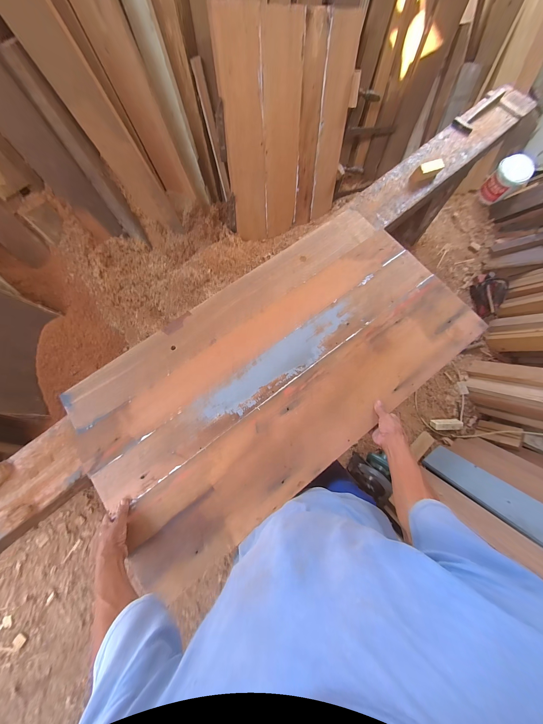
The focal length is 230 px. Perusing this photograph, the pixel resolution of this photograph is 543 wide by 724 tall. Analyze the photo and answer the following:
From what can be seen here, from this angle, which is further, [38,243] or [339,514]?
[38,243]

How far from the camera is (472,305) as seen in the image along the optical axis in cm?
142.9

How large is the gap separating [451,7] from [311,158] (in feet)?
2.372

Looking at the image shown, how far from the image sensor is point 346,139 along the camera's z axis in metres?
1.254

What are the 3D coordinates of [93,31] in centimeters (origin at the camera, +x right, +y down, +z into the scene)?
(-50.2, -93.5, 65.4)

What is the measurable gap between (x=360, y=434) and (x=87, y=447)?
76.1 centimetres

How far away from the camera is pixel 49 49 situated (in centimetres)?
60.1

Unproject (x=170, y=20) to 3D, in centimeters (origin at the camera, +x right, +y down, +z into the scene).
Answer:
(-31.0, -105.4, 71.4)

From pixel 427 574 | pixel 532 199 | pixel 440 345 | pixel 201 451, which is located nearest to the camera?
pixel 427 574

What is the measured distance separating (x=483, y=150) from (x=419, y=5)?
0.615 m

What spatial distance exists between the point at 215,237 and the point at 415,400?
141.6 centimetres

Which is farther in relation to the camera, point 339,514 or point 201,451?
point 201,451

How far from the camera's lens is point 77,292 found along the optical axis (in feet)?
3.224

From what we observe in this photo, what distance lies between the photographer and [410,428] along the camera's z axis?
1325mm

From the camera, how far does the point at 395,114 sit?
120.5 centimetres

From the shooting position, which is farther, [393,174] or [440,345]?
[393,174]

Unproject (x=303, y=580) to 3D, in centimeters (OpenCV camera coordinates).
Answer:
(3.8, 26.0, 27.5)

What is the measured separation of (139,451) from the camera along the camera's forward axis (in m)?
0.634

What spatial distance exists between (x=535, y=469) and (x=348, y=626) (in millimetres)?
1480

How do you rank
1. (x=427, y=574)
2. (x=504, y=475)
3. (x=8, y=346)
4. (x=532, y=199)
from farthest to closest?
(x=532, y=199) → (x=504, y=475) → (x=8, y=346) → (x=427, y=574)

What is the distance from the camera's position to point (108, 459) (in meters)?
0.627

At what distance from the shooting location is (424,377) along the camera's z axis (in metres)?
0.697

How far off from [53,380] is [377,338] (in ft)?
4.397
